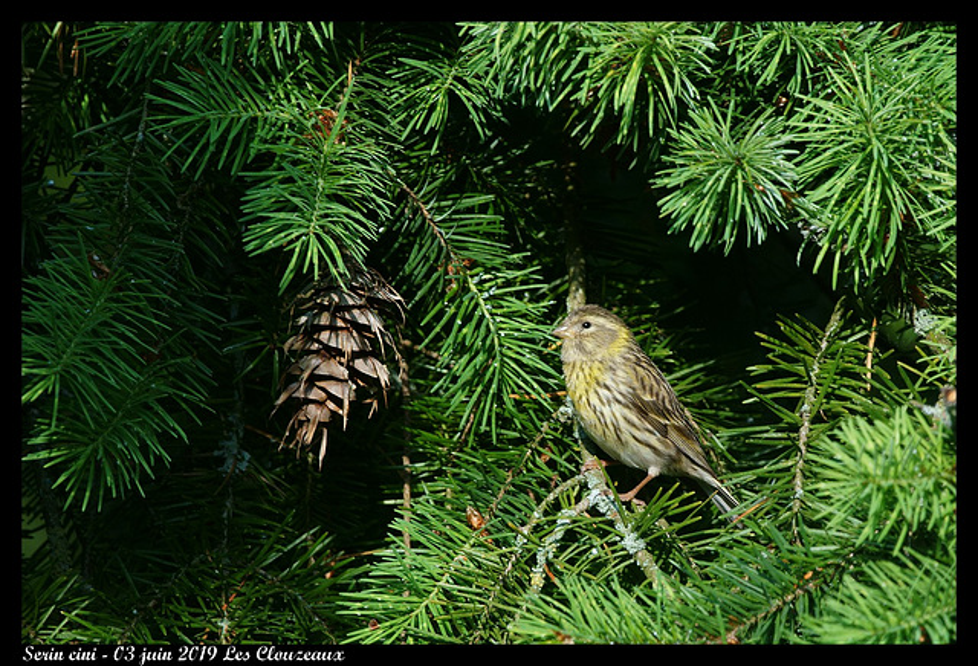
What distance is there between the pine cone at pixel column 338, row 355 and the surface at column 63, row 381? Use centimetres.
9.7 cm
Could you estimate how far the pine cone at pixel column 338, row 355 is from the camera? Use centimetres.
43.5 cm
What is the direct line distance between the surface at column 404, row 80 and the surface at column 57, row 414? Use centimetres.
18.8 cm
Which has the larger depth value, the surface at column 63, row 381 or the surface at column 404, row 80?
the surface at column 404, row 80
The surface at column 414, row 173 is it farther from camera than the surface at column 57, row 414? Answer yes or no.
yes
